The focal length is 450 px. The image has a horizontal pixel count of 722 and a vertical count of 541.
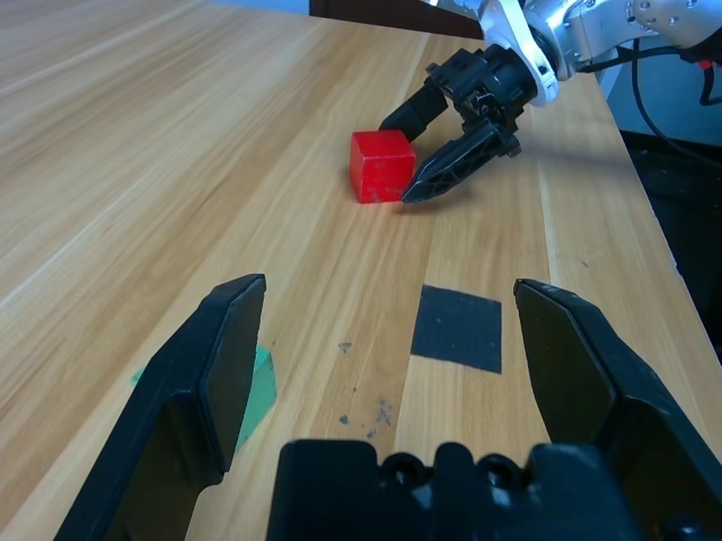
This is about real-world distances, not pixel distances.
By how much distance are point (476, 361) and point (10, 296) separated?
26.0cm

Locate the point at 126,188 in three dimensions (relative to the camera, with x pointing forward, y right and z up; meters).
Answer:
(0.330, -0.174, 0.063)

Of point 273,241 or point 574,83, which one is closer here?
point 273,241

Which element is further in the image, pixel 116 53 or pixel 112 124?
pixel 116 53

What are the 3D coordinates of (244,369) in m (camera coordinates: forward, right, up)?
(0.100, -0.026, -0.022)

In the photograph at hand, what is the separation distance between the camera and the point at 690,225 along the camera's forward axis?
4.733 ft

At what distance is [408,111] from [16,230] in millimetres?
285

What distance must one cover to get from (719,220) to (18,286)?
1.860 m

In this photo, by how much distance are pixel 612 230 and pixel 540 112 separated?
0.209 metres

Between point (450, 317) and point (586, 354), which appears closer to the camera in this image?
point (586, 354)

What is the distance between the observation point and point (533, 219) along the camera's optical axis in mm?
336

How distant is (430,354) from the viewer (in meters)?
0.238

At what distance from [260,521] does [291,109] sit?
379mm

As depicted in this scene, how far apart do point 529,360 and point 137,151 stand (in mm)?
365

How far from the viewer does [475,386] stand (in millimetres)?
226

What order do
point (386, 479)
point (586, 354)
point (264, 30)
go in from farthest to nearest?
point (264, 30) > point (586, 354) > point (386, 479)

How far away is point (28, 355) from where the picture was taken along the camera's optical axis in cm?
22.2

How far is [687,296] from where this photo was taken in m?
0.283

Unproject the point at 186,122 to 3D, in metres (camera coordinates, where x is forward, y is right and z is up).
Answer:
(0.413, -0.162, 0.141)

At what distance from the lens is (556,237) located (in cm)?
32.1

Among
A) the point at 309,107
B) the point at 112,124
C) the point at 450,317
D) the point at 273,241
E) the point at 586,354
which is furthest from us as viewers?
the point at 309,107

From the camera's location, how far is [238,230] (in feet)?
0.998

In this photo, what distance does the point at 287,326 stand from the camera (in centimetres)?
24.7
